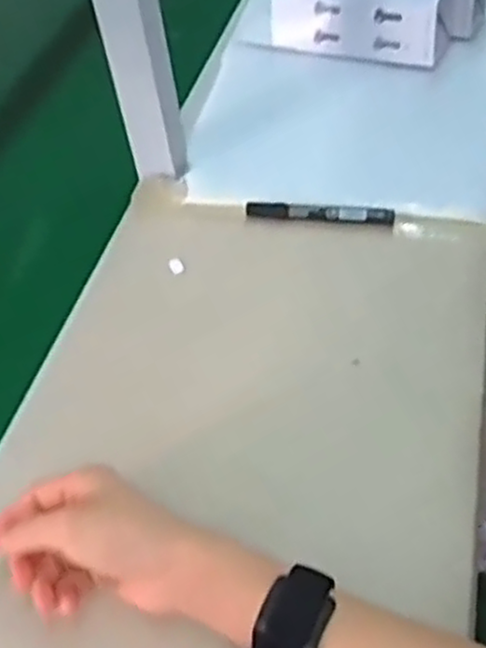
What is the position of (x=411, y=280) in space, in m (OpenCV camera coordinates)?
(0.153, -0.039, 0.663)

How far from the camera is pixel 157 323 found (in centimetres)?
70.1

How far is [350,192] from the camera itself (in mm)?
760

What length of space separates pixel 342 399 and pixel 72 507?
33.5 cm

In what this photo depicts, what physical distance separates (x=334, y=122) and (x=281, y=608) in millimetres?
548

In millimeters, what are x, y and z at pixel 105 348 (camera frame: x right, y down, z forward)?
(-126, 23, 695)

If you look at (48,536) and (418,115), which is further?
(418,115)

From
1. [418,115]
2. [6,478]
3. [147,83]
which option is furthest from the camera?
[418,115]

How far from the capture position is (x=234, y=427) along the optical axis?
0.709 meters

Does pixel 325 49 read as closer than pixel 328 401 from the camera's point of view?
No

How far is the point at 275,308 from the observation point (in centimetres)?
69.9

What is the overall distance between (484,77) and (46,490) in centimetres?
60.6

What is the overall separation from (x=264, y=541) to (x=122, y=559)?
310 millimetres

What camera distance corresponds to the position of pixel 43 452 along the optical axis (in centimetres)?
59.1

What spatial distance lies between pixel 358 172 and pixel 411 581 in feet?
1.334

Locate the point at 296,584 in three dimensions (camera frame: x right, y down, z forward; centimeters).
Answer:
(2.9, 13.9, 39.9)

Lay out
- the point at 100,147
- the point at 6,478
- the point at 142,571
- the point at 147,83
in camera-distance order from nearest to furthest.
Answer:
the point at 142,571 → the point at 6,478 → the point at 147,83 → the point at 100,147

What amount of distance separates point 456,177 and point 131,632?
1.636 feet

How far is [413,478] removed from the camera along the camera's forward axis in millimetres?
685

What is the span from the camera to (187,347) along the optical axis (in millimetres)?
707

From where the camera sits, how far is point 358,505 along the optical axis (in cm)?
69.5

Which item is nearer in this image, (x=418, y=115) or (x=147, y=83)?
(x=147, y=83)

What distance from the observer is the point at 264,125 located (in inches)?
31.89
